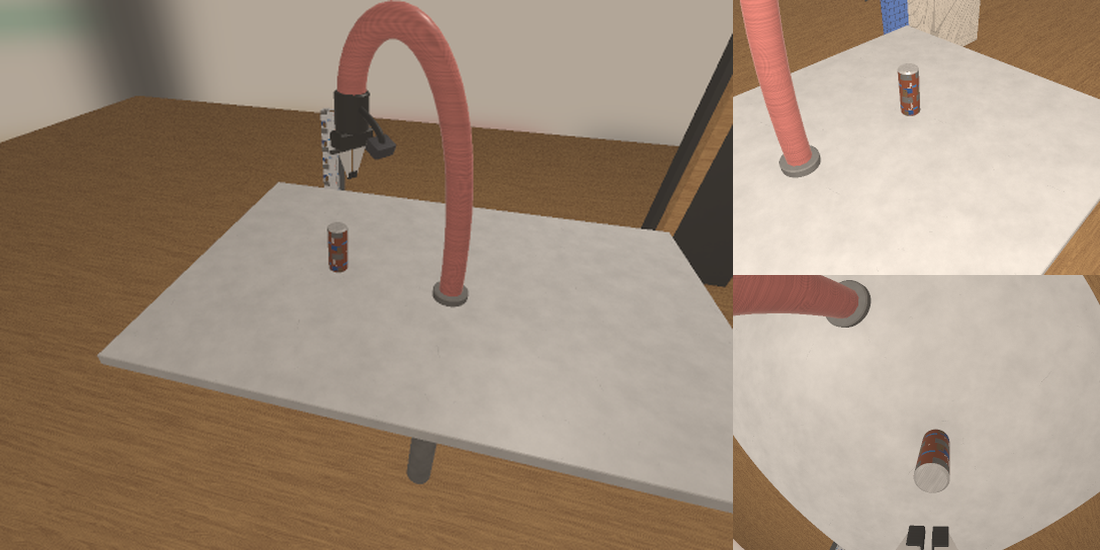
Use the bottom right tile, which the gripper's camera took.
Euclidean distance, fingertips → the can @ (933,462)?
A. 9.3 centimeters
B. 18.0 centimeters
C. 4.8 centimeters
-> B. 18.0 centimeters
